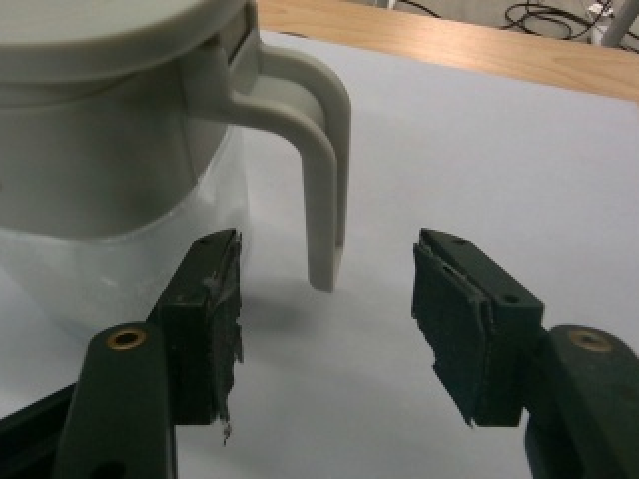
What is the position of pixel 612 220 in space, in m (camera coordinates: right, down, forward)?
(0.131, -0.009, 0.203)

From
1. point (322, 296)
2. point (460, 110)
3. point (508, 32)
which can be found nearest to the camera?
point (322, 296)

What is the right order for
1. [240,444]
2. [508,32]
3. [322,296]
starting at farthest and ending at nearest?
[508,32], [322,296], [240,444]

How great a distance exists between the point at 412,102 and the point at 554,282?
0.398 ft

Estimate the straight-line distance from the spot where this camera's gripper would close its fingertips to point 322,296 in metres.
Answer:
0.059

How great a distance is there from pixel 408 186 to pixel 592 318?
90 millimetres

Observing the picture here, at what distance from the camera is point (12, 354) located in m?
0.146

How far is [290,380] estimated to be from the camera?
0.149m

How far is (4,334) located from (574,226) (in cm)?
23.6

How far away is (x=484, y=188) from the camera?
209mm

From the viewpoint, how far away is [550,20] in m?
1.652

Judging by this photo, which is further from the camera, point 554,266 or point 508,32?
point 508,32

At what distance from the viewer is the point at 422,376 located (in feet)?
0.504

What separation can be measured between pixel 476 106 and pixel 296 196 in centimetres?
12.2

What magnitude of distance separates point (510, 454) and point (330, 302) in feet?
0.250

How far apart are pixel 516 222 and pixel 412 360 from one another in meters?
0.085

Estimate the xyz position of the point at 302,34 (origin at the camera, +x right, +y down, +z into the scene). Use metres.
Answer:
(-0.013, -0.151, 0.320)

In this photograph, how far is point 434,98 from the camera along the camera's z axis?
249 millimetres

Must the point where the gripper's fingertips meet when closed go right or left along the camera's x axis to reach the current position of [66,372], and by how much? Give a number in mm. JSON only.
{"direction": "left", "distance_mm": 89}

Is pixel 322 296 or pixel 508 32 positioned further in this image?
pixel 508 32

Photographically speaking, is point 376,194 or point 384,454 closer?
point 384,454

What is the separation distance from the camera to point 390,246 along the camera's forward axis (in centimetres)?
18.6

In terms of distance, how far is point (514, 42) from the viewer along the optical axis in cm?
32.9

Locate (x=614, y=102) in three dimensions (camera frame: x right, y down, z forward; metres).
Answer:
(0.168, -0.078, 0.258)

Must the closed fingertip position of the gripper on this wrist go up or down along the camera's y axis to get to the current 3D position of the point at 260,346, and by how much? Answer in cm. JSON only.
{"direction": "down", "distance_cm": 3.2}

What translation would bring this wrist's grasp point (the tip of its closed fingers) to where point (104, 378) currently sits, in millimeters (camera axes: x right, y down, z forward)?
(-31, 13, -56)

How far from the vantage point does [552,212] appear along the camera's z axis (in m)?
0.204
